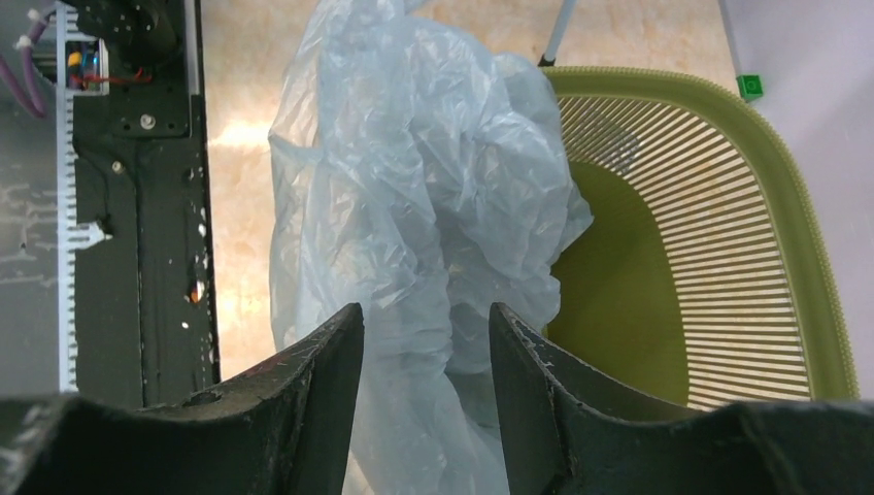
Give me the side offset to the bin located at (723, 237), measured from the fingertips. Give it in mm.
right by 187 millimeters
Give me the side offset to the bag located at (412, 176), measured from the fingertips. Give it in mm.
left by 5 millimeters
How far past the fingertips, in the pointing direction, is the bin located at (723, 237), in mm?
108 millimeters
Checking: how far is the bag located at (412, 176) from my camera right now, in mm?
165 millimeters
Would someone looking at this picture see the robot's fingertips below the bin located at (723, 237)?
yes
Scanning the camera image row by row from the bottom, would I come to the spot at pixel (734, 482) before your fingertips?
yes
